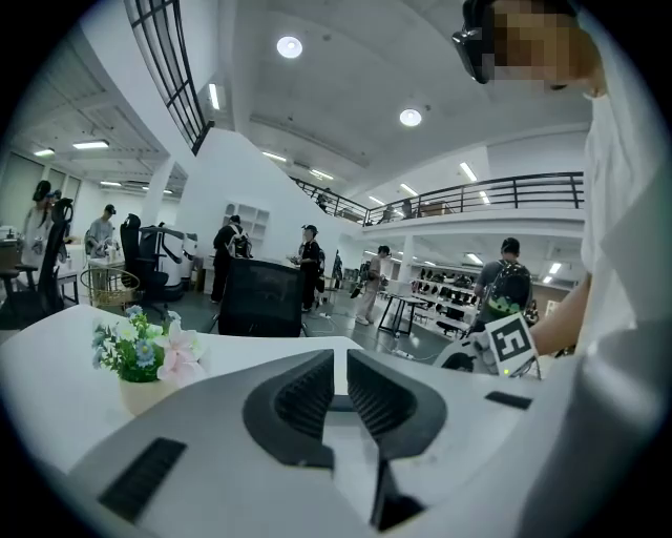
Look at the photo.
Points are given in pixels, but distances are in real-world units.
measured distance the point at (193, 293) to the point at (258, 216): 203 centimetres.
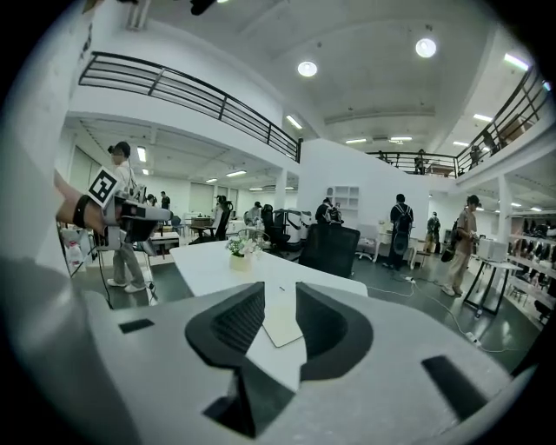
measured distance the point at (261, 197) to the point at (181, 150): 437 centimetres.
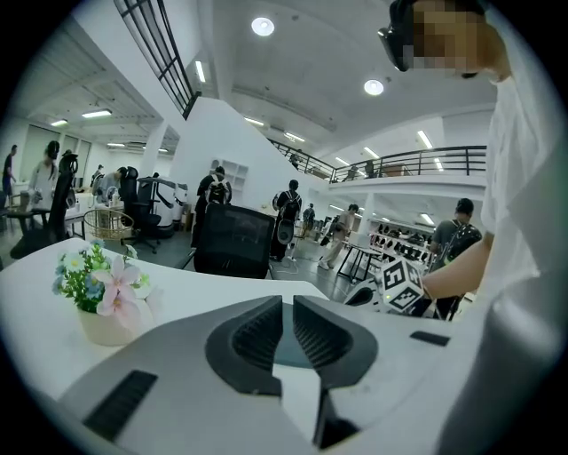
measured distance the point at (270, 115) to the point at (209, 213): 756 centimetres.
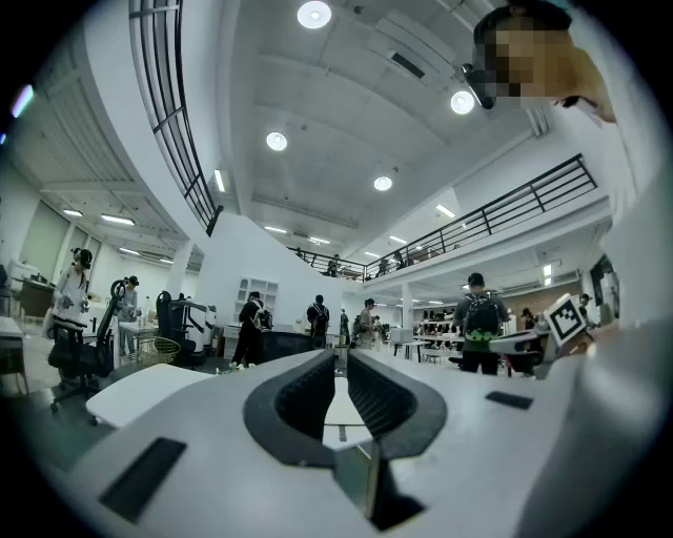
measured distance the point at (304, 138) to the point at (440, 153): 426 centimetres.
